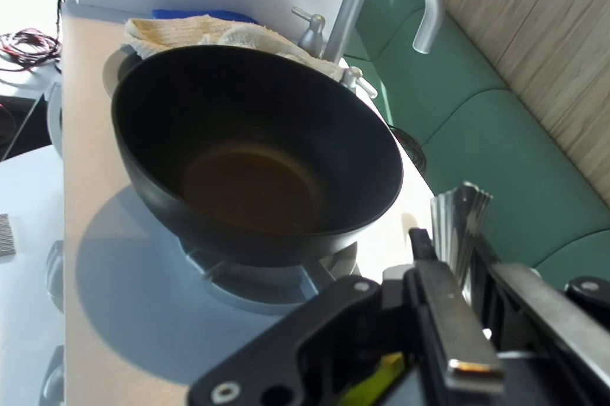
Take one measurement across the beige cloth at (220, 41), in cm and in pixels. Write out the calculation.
Physical size ≈ 16.6 cm
Edges: (125, 30), (306, 52)
Size in the image = √((306 - 125)² + (52 - 30)²) = 182 px
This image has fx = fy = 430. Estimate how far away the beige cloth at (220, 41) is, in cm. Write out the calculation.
Depth = focal length · physical size / size in the image = 430 · 16.6 / 182 = 39.2 cm
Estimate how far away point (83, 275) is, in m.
0.246
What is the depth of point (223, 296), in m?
0.256
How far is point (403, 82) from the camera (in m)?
2.125
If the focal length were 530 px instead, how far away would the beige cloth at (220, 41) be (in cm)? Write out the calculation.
Depth = focal length · physical size / size in the image = 530 · 16.6 / 182 = 48.3 cm
